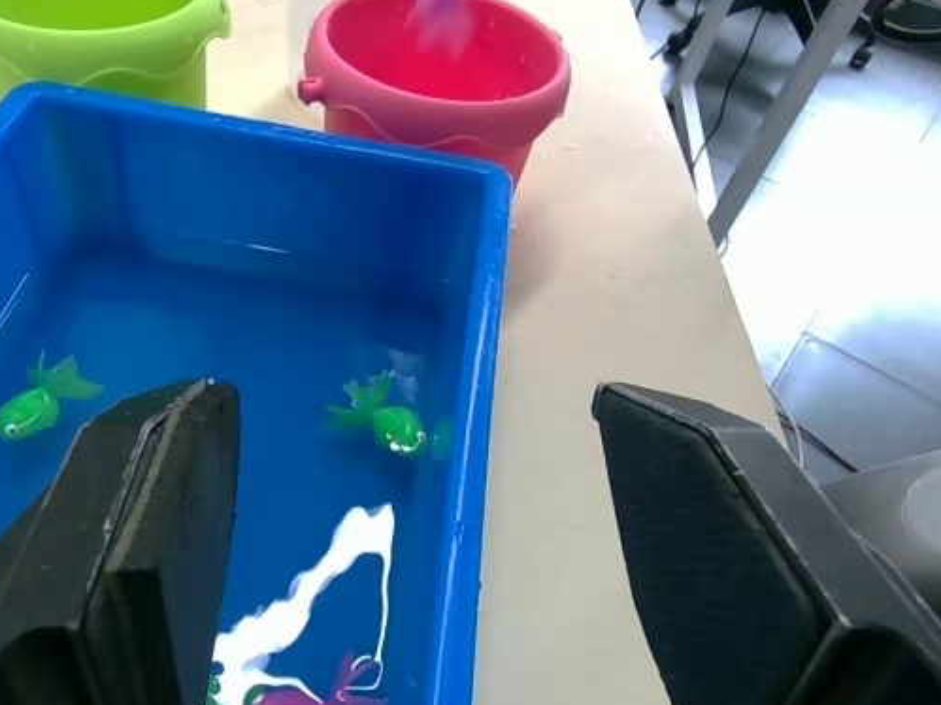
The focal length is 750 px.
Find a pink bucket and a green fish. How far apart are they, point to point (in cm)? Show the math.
Pink bucket: at (408, 100), depth ≈ 29.5 cm
Green fish: at (31, 411), depth ≈ 25.0 cm
Gap across the image ≈ 18.1 cm
Depth gap = 29.5 - 25.0 = 4.5 cm
Distance = √(gap across the image² + depth gap²) = √(18.1² + 4.5²) = 18.7 cm
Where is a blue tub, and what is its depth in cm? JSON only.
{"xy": [161, 245], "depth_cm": 30.9}
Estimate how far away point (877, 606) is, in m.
0.06
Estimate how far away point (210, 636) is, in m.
0.07
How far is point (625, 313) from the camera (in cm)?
37.3
